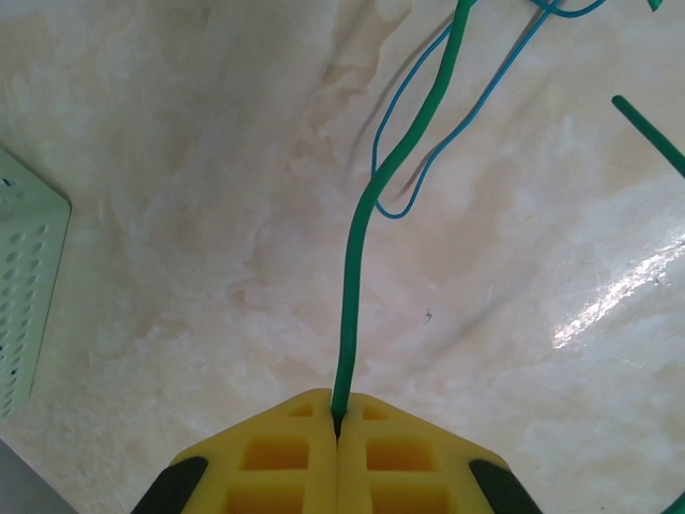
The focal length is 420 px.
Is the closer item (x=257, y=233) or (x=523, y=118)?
(x=523, y=118)

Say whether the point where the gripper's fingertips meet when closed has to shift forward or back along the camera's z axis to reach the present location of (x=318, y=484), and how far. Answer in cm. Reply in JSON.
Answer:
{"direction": "back", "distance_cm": 3.6}

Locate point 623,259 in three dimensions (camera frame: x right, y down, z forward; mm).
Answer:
(114, 0, 165)

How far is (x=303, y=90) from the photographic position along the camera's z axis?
0.190 metres

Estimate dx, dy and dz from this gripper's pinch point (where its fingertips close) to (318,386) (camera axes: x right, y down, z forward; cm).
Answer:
(-1.1, 3.9, 15.4)

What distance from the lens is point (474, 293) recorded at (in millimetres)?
193

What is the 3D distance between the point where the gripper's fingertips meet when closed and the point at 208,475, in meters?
0.039

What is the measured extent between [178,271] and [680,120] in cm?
25.0

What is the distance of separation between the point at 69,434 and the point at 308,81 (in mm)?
383

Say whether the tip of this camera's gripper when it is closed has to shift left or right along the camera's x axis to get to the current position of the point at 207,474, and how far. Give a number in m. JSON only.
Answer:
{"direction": "left", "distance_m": 0.019}

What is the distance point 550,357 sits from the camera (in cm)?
19.0

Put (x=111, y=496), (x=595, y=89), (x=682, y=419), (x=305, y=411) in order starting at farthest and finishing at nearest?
1. (x=111, y=496)
2. (x=682, y=419)
3. (x=595, y=89)
4. (x=305, y=411)

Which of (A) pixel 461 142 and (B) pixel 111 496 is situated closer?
(A) pixel 461 142

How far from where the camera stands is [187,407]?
11.82 inches

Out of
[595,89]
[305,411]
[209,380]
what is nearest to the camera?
[305,411]

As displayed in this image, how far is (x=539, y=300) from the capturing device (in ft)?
0.599

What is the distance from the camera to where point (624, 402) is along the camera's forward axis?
0.603ft

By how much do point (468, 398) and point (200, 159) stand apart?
0.187 metres

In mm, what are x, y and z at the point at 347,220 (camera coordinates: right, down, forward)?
(6, -20, 204)

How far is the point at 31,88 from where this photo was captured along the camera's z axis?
0.251 meters

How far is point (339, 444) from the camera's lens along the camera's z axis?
0.227ft

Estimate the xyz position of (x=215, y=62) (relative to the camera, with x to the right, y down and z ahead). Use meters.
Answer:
(-0.058, -0.095, 0.201)

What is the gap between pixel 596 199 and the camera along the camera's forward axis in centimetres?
16.2

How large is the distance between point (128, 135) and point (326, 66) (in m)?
0.126

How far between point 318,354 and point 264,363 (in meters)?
0.039

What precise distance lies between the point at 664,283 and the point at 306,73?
6.71 inches
